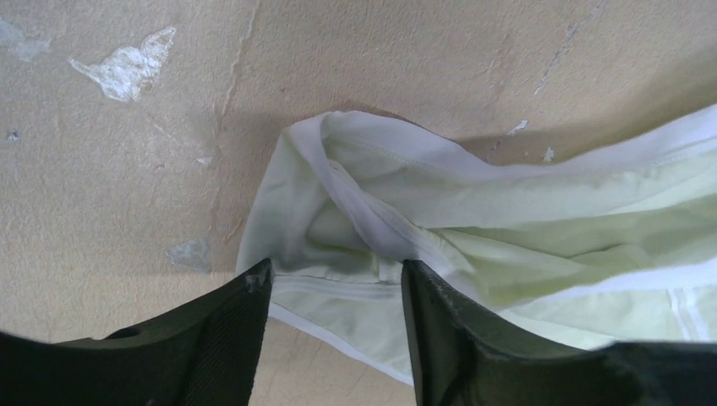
- Tell me how far into the scene the spot at (125, 61) sits, measured from the camera.
A: 20.7 cm
B: 10.7 cm
- B
- I need to know: is the spot at (421, 201) nearer the camera than the spot at (341, 27) is?
A: No
B: Yes
- A
- Give the depth of the spot at (432, 163) relative to the camera.
A: 14.2 cm
B: 7.0 cm
C: 3.4 cm
- A
- distance the spot at (372, 320) and the spot at (231, 81)
A: 12.4 cm
B: 5.8 cm
- A
- Is the separation between the spot at (323, 296) and the camera under 20 cm?
A: Yes
B: No
- A
- Please identify which of the spot at (372, 320) and the spot at (231, 81) is nearest the camera.
A: the spot at (231, 81)
B: the spot at (372, 320)
- A
